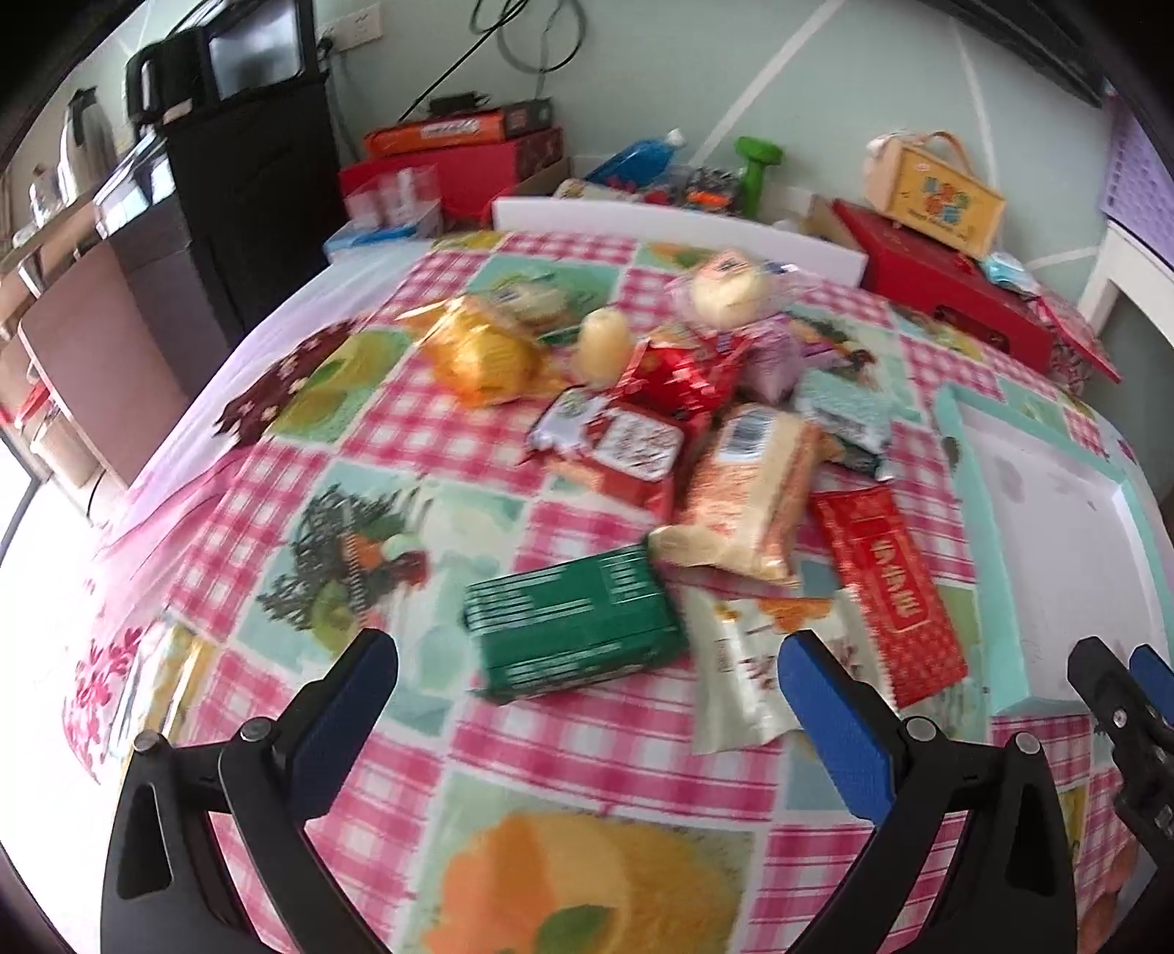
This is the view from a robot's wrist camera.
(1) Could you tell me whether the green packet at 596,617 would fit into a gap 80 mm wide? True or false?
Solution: true
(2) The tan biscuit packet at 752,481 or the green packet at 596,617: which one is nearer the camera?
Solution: The green packet is nearer.
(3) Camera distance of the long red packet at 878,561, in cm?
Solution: Its depth is about 18.2 cm.
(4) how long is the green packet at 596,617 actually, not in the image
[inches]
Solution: Best guess, 2.8 in.
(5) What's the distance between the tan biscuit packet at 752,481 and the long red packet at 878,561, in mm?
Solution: Somewhere around 79 mm.
